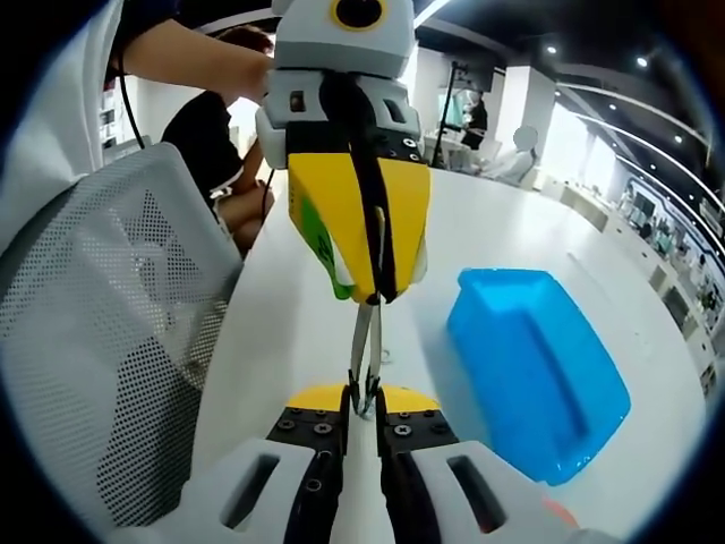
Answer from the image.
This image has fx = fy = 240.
Are the camera and the spot at pixel [438, 452] separated by more than 10 cm? Answer yes or no.
No

Are the camera and the spot at pixel [343, 406] separated by more than 4 cm? Answer yes or no.
Yes

Are the camera and the spot at pixel [256, 223] separated by more than 30 cm? Answer yes or no.
Yes

Are the camera and the spot at pixel [333, 177] separated by more than 4 cm? Answer yes or no.
Yes

Are the camera and the spot at pixel [249, 201] separated by more than 30 cm? Answer yes or no.
Yes

Are the camera and the spot at pixel [429, 425] separated by more than 20 cm? Answer yes or no.
No

What's the distance from my viewpoint to the spot at pixel [418, 430], in cm?
6.9

Estimate how far the spot at pixel [333, 177] lies from the spot at pixel [418, 430] in the physical scene. Measure in cm.
8.7

